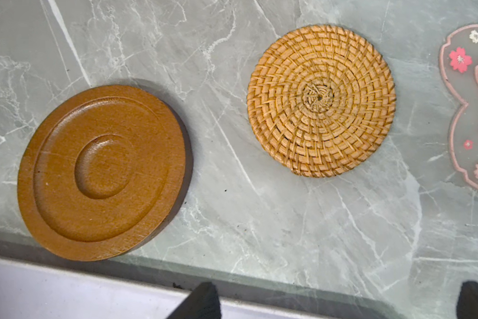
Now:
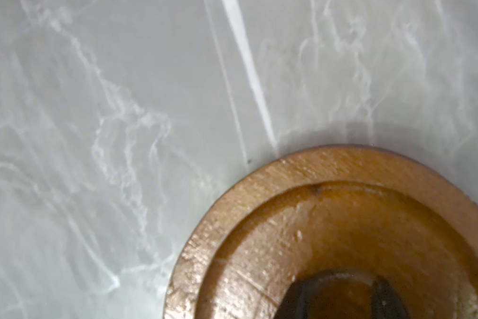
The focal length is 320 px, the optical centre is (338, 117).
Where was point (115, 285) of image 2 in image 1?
[3, 141]
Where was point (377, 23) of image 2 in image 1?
[118, 6]
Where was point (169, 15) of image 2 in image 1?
[28, 22]
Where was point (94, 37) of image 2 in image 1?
out of view
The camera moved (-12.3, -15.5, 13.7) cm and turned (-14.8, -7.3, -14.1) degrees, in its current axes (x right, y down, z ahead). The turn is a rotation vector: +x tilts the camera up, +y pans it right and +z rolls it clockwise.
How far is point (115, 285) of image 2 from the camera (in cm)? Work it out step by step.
Match in image 1: (3, 141)
Lens distortion: small, but non-square pixels can throw off triangulation
Depth: about 11.0 cm
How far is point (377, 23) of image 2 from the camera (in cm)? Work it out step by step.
Match in image 1: (118, 6)
Lens distortion: small, but non-square pixels can throw off triangulation
Depth: about 10.3 cm
